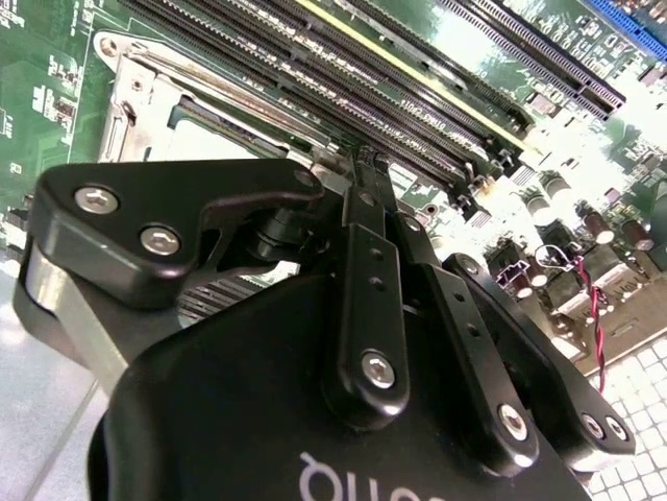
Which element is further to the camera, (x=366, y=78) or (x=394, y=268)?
(x=366, y=78)

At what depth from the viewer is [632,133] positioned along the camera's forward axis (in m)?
0.142

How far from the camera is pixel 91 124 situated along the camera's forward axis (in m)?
0.154

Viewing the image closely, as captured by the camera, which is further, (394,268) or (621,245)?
(621,245)

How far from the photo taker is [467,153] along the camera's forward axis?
0.480 feet

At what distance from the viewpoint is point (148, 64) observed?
13.5 centimetres

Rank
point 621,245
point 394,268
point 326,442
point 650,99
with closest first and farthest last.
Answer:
point 326,442 < point 394,268 < point 650,99 < point 621,245

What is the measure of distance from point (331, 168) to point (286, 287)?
0.261 feet

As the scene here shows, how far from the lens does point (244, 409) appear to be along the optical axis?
60 mm

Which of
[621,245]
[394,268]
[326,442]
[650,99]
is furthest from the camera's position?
[621,245]

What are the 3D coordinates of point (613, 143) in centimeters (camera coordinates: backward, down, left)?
(-14.5, -3.7, -10.0)

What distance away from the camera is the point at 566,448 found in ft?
0.286

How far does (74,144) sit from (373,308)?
144 millimetres

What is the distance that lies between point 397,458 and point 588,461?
0.163ft

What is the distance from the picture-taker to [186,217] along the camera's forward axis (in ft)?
0.268

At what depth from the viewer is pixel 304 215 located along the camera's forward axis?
114 mm

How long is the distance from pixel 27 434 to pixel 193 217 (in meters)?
0.139

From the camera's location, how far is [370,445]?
65 millimetres

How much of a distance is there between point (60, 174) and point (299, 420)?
0.060 metres

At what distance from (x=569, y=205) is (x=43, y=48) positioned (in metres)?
0.196

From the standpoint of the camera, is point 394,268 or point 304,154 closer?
point 394,268

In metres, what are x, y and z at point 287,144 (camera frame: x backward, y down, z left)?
(-0.150, -0.038, 0.016)

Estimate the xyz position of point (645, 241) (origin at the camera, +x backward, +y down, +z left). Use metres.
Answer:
(-0.154, -0.003, -0.119)
